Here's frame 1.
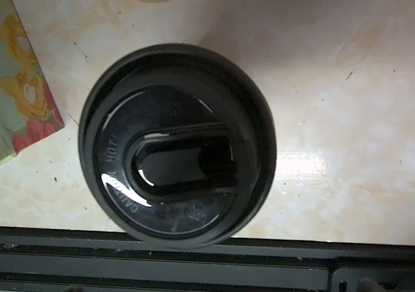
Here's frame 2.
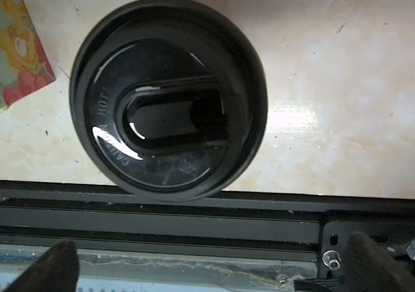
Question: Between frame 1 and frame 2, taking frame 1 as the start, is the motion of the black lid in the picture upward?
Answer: yes

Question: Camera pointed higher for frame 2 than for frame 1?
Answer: no

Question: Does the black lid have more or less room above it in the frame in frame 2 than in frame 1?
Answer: less

